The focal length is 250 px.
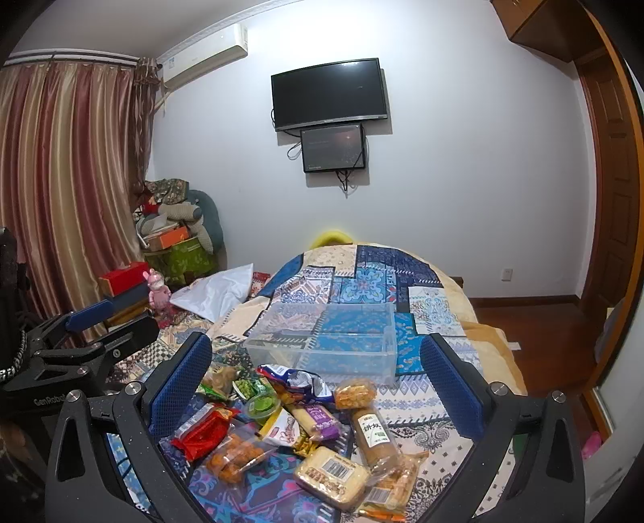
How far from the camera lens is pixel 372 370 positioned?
0.359 meters

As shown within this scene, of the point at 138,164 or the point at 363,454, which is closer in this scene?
the point at 363,454

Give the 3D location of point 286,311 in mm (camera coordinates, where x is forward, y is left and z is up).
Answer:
(638, 74, -115)

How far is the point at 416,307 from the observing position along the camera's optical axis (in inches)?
24.92

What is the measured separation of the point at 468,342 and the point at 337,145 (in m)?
1.308

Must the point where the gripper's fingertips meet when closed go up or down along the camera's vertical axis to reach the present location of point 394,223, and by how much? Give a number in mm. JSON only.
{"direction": "up", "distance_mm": 313}

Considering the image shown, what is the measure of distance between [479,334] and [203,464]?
22.39 inches

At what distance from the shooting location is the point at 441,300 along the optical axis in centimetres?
63.1

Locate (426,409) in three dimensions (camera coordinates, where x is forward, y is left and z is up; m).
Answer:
(0.296, -0.163, -0.209)

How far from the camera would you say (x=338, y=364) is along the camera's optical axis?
14.51 inches

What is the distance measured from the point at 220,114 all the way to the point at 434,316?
6.369 ft

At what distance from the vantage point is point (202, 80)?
148.3cm

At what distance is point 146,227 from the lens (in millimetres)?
1565

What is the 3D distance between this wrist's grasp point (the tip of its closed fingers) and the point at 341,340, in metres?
0.394

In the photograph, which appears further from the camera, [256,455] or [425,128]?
[425,128]

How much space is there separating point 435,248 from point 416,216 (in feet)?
0.806

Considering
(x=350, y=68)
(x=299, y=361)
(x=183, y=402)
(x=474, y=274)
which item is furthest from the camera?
(x=474, y=274)

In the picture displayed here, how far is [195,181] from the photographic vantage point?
5.978 feet

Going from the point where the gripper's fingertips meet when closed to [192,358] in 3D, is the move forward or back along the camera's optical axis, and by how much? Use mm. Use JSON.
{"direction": "back", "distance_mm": 40}

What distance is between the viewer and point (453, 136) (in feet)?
3.967

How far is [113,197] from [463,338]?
2181 millimetres

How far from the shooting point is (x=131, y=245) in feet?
5.030

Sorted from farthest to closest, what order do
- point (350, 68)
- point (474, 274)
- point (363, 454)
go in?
point (474, 274)
point (350, 68)
point (363, 454)

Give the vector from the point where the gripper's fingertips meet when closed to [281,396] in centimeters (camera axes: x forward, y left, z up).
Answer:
(18.4, 4.7, -14.5)

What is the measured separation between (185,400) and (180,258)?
5.694ft

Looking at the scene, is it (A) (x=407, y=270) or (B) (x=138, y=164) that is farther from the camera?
(B) (x=138, y=164)

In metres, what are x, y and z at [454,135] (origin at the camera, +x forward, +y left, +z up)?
(1.203, -0.857, 0.812)
